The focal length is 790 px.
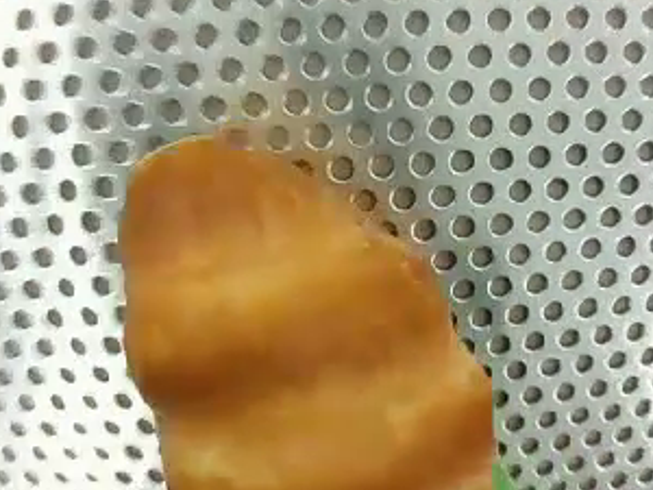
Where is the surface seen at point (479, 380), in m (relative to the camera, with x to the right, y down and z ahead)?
(0.021, 0.019, 0.107)

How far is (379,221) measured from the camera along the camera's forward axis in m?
0.16

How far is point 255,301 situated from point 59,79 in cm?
7.7

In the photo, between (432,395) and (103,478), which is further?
(103,478)

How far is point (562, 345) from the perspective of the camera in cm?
17.1

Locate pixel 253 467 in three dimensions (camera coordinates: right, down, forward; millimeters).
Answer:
(-9, 28, 96)

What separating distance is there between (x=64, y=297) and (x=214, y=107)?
0.05 m

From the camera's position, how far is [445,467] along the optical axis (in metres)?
0.10

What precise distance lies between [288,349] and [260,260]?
12 millimetres

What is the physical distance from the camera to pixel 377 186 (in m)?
0.16

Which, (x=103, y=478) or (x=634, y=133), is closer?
(x=634, y=133)

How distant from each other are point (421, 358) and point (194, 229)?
3.4 centimetres

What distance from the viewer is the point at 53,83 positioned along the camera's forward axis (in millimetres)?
148

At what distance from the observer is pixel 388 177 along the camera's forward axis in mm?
156

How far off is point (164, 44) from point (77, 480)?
104 millimetres

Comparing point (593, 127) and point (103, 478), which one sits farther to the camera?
point (103, 478)

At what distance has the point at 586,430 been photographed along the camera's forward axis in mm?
178

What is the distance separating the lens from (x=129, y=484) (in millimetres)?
179

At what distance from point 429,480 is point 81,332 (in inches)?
3.75

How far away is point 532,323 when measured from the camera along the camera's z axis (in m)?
0.17

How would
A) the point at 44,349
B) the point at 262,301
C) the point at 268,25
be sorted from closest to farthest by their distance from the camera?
the point at 262,301
the point at 268,25
the point at 44,349

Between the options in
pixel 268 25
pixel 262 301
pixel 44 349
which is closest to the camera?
pixel 262 301

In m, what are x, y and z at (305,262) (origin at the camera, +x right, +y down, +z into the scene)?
(-0.003, 0.002, 0.100)
